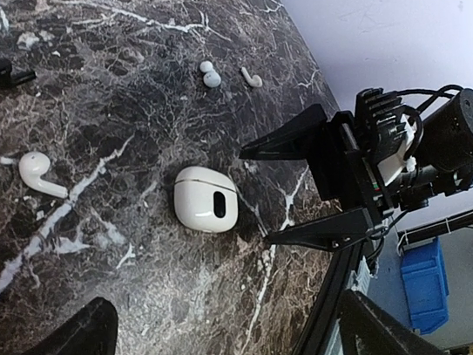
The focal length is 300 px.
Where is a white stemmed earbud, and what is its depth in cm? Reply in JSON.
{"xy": [37, 174], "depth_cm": 13.1}
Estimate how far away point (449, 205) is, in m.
0.641
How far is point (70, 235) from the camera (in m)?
0.143
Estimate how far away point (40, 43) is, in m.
0.162
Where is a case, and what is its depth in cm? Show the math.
Pixel: (205, 199)
Endpoints: (206, 167), (206, 232)
Apparent size = 232 − 167 = 65 px
Real size ≈ 4.5 cm
Distance = focal length × real size / apparent size = 300 × 4.5 / 65 = 20.8 cm
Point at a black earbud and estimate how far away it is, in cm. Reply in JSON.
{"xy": [7, 74], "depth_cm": 13.1}
